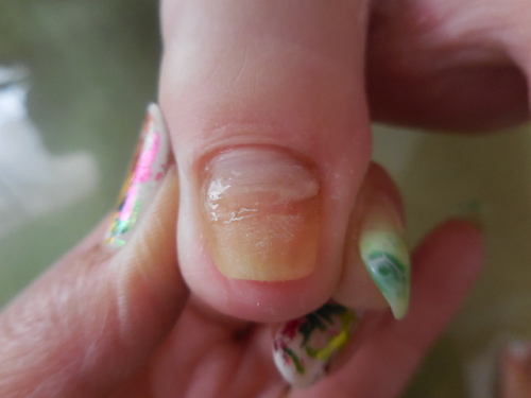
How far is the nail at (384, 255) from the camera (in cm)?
6.7
